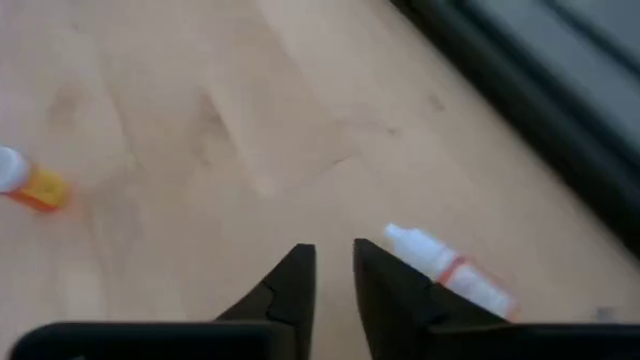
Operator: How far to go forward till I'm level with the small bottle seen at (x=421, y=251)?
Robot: approximately 0.019 m
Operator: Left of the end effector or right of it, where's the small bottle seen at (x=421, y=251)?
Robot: right
